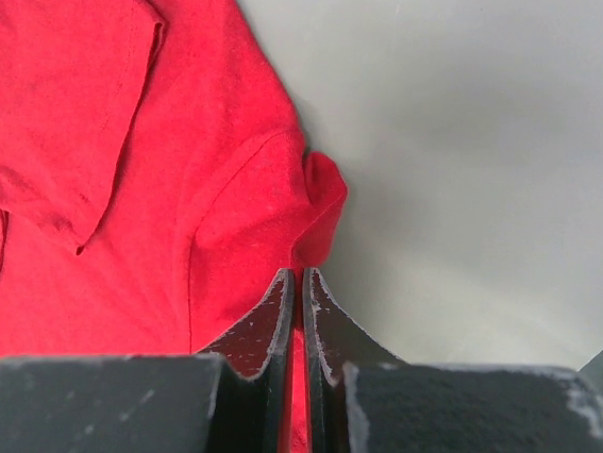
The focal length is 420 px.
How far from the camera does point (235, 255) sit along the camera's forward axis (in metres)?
0.234

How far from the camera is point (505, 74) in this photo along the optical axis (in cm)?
16.0

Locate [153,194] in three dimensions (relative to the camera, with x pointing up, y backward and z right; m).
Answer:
(0.020, -0.259, -0.091)

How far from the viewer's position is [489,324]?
0.632ft

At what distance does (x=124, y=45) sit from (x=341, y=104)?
128 mm

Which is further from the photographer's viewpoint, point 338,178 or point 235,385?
point 338,178

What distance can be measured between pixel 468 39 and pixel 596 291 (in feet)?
0.380

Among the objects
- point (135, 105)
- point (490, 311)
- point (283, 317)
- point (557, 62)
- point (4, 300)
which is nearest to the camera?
point (283, 317)

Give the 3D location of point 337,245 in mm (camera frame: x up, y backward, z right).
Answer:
(-10, -215, 19)

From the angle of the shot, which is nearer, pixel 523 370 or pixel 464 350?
pixel 523 370

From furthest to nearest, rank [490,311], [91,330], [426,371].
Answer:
[91,330]
[490,311]
[426,371]

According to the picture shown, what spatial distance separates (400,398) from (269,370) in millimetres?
40

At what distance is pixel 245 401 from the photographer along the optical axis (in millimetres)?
41

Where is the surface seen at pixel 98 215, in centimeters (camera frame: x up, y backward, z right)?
(0.8, -28.3, -13.7)

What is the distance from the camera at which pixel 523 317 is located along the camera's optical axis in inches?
7.27

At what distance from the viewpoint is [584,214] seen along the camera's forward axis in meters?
0.162

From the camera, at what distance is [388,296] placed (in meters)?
0.212

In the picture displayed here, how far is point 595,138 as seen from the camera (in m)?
0.153

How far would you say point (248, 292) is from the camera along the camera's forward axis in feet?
0.784

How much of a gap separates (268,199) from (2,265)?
0.976 ft

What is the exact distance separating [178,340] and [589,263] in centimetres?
24.3

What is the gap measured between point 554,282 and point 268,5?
0.179 metres

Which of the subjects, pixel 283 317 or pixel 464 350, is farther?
pixel 464 350
